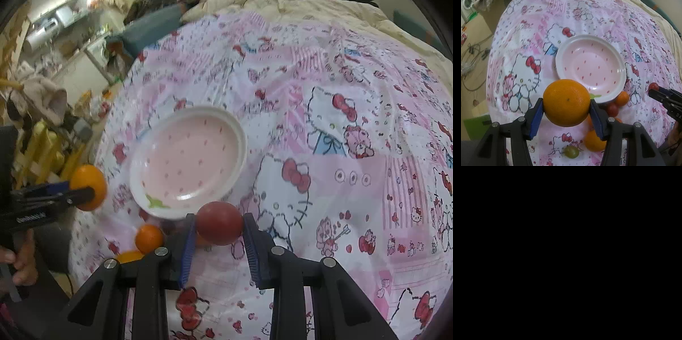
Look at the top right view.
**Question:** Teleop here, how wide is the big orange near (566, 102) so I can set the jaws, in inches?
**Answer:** 2.2 inches

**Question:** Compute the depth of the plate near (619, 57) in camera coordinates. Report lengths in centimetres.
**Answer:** 25.4 centimetres

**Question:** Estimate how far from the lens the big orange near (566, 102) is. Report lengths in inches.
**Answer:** 3.8 inches

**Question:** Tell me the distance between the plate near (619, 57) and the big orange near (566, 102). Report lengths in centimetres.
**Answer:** 24.2 centimetres

